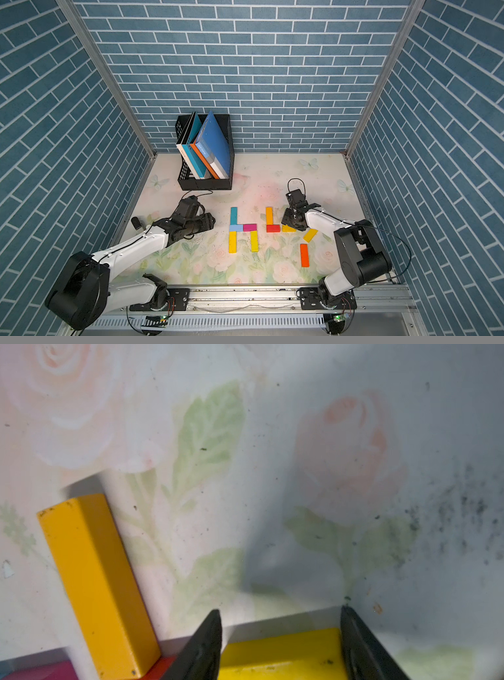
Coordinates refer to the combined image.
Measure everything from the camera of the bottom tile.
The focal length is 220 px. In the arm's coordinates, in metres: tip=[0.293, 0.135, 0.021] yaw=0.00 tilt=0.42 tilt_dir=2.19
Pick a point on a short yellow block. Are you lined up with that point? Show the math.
Short yellow block: at (281, 650)
Going straight down, the gripper lands at: (288, 602)
Gap right in the picture ≈ -0.001 m
Gap up in the picture ≈ -0.017 m
Picture right, in the arm's axes = (cos(yaw), sin(yaw)) = (cos(0.00), sin(0.00)) = (1.000, 0.000)
Picture up, in the arm's axes = (-sin(yaw), cos(yaw)) = (0.000, 1.000)
Move = gap right × picture right + gap up × picture up = -0.001 × (1.000, 0.000) + (-0.017) × (0.000, 1.000) = (-0.001, -0.017) m
Goal = tip + move = (0.293, 0.135) + (-0.001, -0.017) = (0.292, 0.118) m
Distance to move = √((-0.001)² + (-0.017)²) = 0.017 m
Lined up (within 0.02 m)? 0.017 < 0.02, so yes
